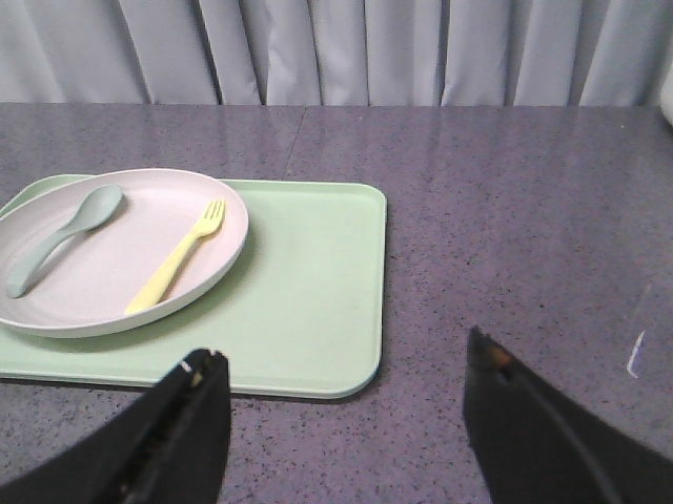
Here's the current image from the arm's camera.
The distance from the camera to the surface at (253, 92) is 29.6 inches.
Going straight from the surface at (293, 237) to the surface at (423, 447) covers 9.1 inches.
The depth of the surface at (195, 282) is 16.9 inches.
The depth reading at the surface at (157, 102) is 30.2 inches.
